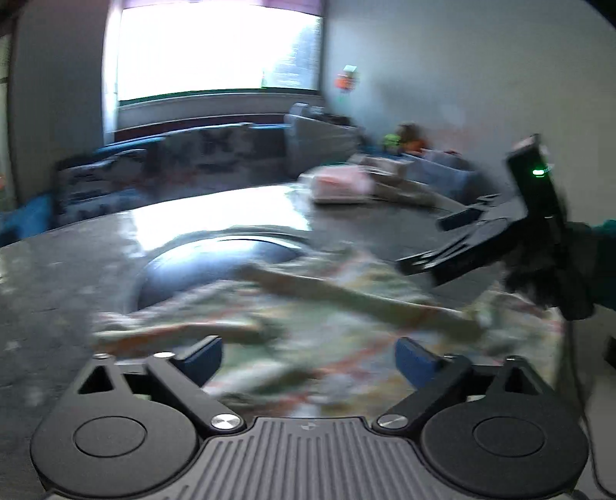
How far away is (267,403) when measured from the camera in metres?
0.179

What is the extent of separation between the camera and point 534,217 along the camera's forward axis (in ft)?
0.532

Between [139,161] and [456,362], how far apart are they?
1.868m

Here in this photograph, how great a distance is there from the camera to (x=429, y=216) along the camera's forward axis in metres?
0.531

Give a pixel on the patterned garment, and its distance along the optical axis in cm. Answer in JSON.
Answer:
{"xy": [300, 339], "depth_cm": 24.1}

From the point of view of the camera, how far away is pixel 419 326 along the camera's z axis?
0.252 m

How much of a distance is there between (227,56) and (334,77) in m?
1.089

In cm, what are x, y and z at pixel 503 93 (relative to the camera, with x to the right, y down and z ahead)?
(116.9, -106.4, 117.7)

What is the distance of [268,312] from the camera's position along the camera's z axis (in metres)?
0.268

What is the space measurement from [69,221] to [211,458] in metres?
1.685

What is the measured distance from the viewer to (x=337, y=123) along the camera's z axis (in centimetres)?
219.9

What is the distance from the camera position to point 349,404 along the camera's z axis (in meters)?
0.179

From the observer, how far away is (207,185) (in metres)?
1.659

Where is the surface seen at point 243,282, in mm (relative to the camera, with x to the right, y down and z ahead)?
(-74, 14, 312)

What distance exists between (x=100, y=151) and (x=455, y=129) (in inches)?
91.30

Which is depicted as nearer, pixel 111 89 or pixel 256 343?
pixel 256 343

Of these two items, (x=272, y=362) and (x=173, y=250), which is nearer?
(x=272, y=362)

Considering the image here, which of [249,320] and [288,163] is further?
[288,163]
